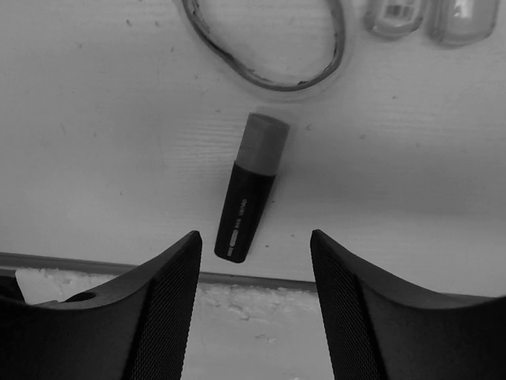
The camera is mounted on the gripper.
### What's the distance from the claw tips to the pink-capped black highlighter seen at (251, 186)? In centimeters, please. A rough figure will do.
5 centimeters.

